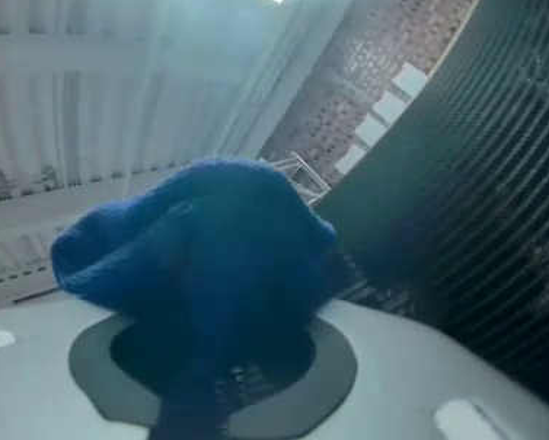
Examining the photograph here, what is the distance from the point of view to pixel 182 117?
6.828ft

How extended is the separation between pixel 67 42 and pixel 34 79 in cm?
44.4

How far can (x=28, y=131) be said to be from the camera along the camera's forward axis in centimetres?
93.7

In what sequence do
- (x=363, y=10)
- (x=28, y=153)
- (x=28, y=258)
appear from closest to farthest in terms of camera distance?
1. (x=28, y=153)
2. (x=363, y=10)
3. (x=28, y=258)

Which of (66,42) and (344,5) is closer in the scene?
(66,42)

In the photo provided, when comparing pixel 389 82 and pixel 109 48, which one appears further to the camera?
pixel 389 82

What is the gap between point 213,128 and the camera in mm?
2611

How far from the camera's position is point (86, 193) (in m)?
1.820

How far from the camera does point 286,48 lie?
1.665 meters

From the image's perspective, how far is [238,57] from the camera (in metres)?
1.841

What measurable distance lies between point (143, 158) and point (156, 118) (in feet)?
1.887

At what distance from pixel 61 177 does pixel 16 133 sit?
71.6 cm

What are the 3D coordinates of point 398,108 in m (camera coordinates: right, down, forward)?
(1.105, -0.879, 1.681)

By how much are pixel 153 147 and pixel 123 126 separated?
0.546 m

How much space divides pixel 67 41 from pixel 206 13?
1.112 meters

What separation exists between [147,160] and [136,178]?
0.271 metres

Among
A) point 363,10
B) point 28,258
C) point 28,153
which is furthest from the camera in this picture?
point 28,258

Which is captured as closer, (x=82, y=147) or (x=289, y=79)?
(x=82, y=147)

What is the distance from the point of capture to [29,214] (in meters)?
1.334

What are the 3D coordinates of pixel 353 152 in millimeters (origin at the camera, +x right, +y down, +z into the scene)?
(772, -616, 2055)

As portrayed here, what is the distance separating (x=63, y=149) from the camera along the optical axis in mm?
1313

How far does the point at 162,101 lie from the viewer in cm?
170.8

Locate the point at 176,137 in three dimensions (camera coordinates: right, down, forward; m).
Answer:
(-1.140, -0.960, 2.288)
